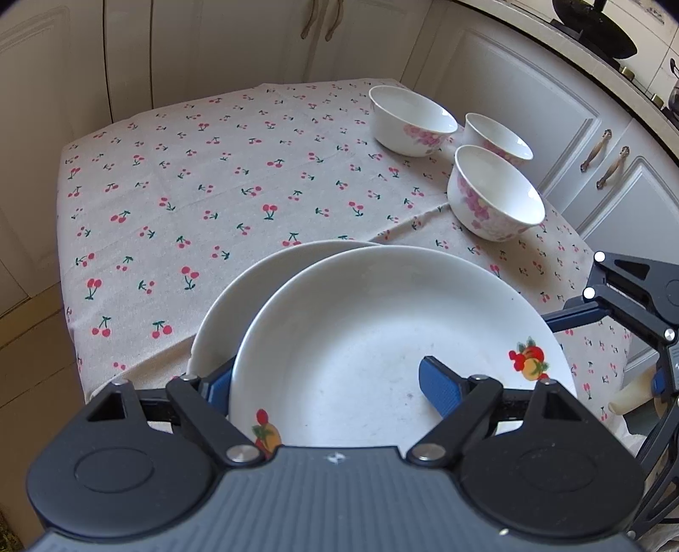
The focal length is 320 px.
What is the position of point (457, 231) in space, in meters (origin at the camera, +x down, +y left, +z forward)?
(-0.052, -0.117, 0.287)

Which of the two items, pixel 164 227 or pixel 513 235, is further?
pixel 513 235

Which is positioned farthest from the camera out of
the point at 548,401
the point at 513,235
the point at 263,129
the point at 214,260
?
the point at 263,129

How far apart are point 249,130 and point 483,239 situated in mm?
268

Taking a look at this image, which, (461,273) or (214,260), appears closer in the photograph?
(461,273)

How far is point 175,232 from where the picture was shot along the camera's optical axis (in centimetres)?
21.2

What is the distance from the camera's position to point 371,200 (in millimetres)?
281

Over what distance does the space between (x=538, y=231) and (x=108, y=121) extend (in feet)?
2.385

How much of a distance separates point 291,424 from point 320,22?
29.97 inches

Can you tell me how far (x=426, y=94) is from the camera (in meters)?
0.818

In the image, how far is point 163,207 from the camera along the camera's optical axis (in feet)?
0.725

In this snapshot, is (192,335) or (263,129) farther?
(263,129)

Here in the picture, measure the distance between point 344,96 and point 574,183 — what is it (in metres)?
0.623

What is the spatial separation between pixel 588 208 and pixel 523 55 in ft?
1.389

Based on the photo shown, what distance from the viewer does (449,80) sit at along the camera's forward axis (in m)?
0.737

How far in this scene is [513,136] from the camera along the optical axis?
14.78 inches

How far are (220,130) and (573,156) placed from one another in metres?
0.784

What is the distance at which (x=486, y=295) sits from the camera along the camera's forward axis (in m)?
0.181

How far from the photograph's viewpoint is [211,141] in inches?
10.98

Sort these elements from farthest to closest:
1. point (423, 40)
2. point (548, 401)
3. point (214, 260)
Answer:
1. point (423, 40)
2. point (214, 260)
3. point (548, 401)

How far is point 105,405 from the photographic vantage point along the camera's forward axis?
0.242ft

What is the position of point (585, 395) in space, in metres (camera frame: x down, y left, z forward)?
(0.101, -0.228, 0.209)

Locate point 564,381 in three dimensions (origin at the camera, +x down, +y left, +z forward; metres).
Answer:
(0.053, -0.127, 0.137)
